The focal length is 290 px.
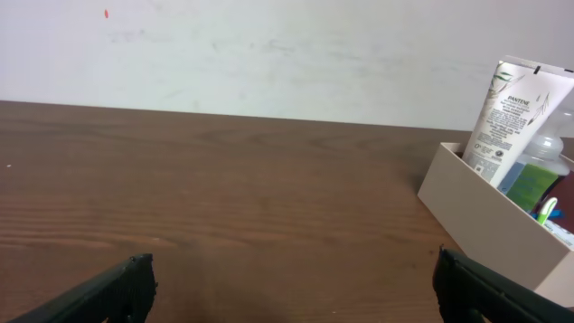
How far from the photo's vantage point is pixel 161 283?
0.266 metres

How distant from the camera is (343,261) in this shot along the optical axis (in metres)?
0.317

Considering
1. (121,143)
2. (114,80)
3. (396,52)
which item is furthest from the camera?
(396,52)

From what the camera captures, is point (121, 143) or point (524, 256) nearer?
point (524, 256)

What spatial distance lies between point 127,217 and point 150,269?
0.270m

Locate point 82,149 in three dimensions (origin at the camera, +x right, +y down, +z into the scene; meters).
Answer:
(-0.303, -0.017, 0.433)

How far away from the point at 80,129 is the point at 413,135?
25.20 inches

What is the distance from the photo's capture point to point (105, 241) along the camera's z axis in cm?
29.9

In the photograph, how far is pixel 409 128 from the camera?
675 mm

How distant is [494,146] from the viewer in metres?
0.344

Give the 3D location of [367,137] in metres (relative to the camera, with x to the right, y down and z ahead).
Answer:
(0.165, -0.050, 0.604)

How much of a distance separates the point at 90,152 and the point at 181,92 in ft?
0.665

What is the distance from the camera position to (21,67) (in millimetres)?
512

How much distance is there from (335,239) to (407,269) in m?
0.083

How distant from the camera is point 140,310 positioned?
0.090 meters

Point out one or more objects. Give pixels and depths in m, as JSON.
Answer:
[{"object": "white wall", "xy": [268, 53], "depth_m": 0.552}]

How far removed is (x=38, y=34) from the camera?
488mm

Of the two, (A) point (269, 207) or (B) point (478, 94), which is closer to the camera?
(A) point (269, 207)
